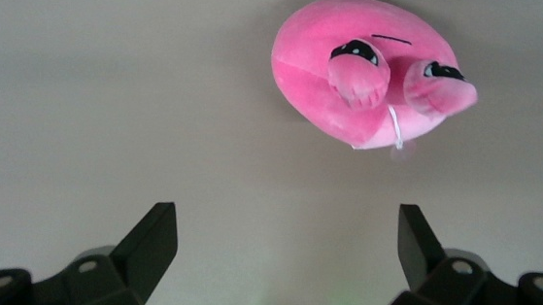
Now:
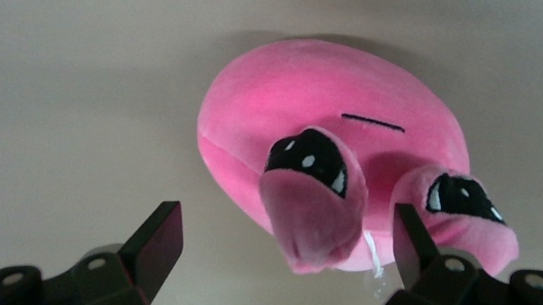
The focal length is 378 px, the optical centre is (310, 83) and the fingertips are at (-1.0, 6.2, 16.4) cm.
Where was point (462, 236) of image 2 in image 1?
[443, 86]
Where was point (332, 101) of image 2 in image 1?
[365, 27]
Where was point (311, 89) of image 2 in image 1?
[351, 21]
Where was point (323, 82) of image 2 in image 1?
[359, 17]
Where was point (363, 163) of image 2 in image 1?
[384, 61]
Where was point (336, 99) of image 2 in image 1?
[367, 26]
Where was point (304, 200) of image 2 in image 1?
[356, 66]
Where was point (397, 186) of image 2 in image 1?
[407, 72]
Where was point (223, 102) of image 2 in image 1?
[293, 36]
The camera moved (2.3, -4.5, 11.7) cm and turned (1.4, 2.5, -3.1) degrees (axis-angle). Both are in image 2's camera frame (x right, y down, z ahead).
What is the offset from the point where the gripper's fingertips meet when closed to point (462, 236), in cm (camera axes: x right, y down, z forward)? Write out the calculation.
In image 1: (443, 86)
Lens distortion: small
With the camera's turn undone = (443, 86) rotated by (-1.4, -2.5, 3.1) degrees = (424, 102)
Parallax in y = 102 - 236 = -134 px
Pixels from centre = 102 - 83 = 19 px
Depth = (focal length * move down - pixels from centre * move ahead) / parallax = (378 * (-4.5) - 19 * 11.7) / (-134) = (-1701 - 222.3) / (-134) = -1923.3 / (-134) = 14.4 cm
Right of the camera = (x - centre x) * depth / focal length = (462 - 310) * 14.4 / 378 = 5.8 cm
Down from the camera = (y - centre y) * depth / focal length = (236 - 83) * 14.4 / 378 = 5.8 cm
Offset = (right, down, depth) - fingertips = (5.8, 5.8, 14.4) - (-1.0, 6.2, 16.4) = (6.8, -0.4, -2.0) cm
If I closed now, would that point be between the fingertips? no
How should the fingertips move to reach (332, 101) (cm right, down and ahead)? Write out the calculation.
In image 1: (365, 27)
Lens distortion: small
With the camera's turn undone = (365, 27) rotated by (-1.4, -2.5, 3.1) degrees = (351, 39)
Parallax in y = 39 - 101 = -62 px
Pixels from centre = 39 - 83 = -44 px
Depth = (focal length * move down - pixels from centre * move ahead) / parallax = (378 * (-4.5) - (-44) * 11.7) / (-62) = (-1701 - (-514.8)) / (-62) = -1186.2 / (-62) = 19.1 cm
Right of the camera = (x - centre x) * depth / focal length = (332 - 310) * 19.1 / 378 = 1.1 cm
Down from the camera = (y - centre y) * depth / focal length = (101 - 83) * 19.1 / 378 = 0.9 cm
Offset = (right, down, depth) - fingertips = (1.1, 0.9, 19.1) - (-1.0, 6.2, 16.4) = (2.1, -5.3, 2.7) cm
If I closed now, would that point be between the fingertips? no
